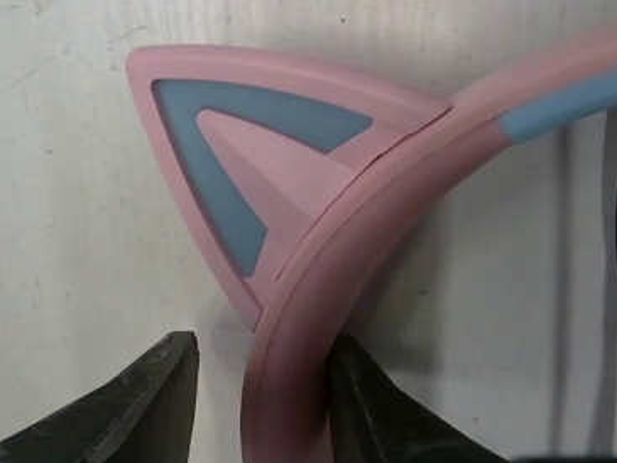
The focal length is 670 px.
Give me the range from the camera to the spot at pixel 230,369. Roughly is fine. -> ~16cm
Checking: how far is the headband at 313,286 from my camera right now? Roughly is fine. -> ~12cm
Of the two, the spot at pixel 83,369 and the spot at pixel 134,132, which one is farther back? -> the spot at pixel 83,369
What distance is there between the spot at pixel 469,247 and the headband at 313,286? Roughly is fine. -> ~4cm
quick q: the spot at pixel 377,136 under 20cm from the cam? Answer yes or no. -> yes
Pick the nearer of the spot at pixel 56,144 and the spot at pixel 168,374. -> the spot at pixel 168,374
